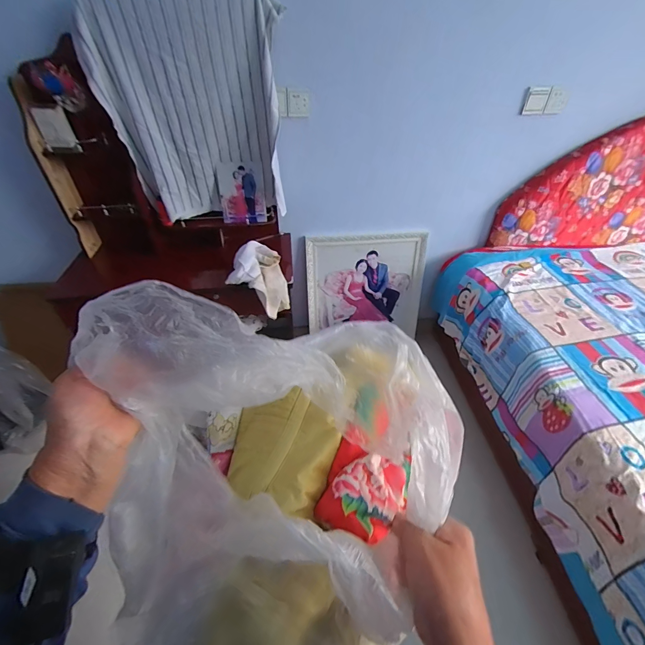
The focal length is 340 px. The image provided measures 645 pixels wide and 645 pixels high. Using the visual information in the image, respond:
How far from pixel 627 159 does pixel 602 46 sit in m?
0.44

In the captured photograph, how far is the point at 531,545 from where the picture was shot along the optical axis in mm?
1232

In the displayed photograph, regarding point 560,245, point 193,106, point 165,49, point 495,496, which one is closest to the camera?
point 165,49

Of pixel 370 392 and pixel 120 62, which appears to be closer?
pixel 370 392

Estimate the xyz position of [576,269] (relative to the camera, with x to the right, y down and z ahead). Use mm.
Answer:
(1113, -230, 1501)

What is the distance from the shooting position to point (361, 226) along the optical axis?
5.520 ft

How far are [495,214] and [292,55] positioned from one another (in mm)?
1061

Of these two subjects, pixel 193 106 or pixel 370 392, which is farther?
pixel 193 106

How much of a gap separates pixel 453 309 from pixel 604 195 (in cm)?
77.9

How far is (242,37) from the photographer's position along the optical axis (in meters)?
1.08

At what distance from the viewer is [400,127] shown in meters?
1.46

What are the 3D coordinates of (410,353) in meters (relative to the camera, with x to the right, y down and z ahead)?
(0.117, 0.042, 0.460)

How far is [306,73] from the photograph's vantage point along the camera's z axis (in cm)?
121.1

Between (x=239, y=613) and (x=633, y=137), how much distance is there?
191.5 centimetres

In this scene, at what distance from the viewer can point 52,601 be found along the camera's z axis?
247 mm

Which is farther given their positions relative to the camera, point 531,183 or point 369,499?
point 531,183

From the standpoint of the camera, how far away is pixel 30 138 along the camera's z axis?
1.28 meters

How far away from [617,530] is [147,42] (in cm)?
190.5

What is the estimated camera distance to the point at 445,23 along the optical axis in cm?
124.6

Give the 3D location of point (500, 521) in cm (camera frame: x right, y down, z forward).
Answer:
(71.0, 79.7, 137.2)

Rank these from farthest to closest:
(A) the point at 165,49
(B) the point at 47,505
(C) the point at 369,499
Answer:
(A) the point at 165,49, (C) the point at 369,499, (B) the point at 47,505

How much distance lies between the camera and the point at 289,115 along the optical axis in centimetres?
126.4

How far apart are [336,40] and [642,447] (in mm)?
1560
